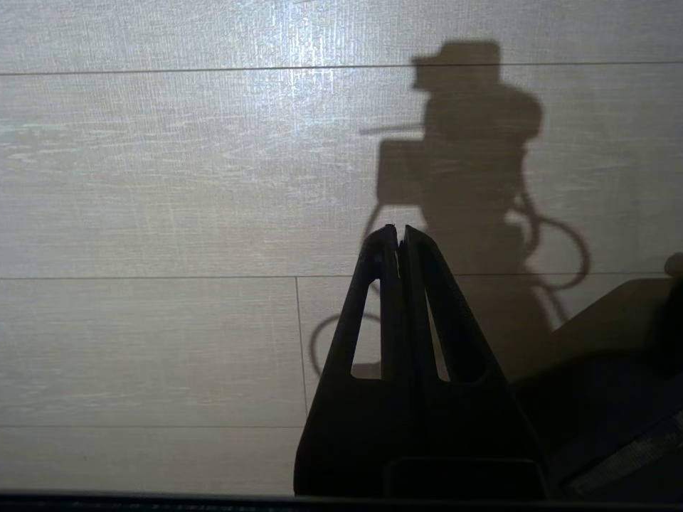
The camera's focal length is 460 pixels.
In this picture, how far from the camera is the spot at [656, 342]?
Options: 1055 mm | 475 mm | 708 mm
475 mm
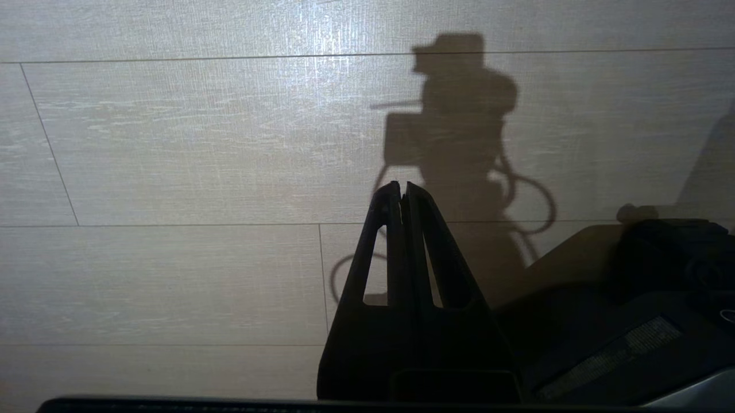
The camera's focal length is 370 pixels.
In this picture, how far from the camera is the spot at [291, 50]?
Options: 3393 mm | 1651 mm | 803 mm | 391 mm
391 mm
